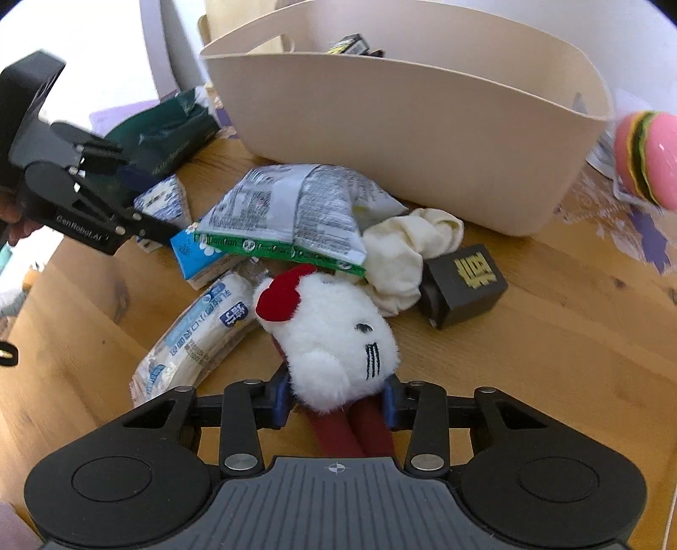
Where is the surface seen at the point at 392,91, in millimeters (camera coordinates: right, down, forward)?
(26, -100, 128)

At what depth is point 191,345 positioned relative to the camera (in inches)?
6.05

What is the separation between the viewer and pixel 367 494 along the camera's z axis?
48 millimetres

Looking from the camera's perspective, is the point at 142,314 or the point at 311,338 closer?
the point at 311,338

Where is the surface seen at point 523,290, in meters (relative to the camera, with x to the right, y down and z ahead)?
(0.114, -0.003, 0.168)

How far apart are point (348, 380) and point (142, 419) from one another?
0.075 meters

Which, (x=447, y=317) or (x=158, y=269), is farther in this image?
(x=158, y=269)

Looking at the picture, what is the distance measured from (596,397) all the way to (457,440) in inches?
3.92

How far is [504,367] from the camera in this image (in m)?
0.151

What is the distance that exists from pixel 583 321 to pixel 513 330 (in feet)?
0.190

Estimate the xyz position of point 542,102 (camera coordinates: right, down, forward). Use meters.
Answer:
(0.087, -0.083, 0.092)

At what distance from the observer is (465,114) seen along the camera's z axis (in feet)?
0.399

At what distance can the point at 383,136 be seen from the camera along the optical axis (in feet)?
0.523

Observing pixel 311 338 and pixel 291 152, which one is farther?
pixel 291 152

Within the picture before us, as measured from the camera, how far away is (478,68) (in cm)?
22.4

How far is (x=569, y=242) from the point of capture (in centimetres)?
18.1

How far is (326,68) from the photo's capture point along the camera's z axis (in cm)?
12.9

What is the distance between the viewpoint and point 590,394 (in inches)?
5.31

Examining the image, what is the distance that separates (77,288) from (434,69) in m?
0.303

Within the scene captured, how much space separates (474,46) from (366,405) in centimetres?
32.1

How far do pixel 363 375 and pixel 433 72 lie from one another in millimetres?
135
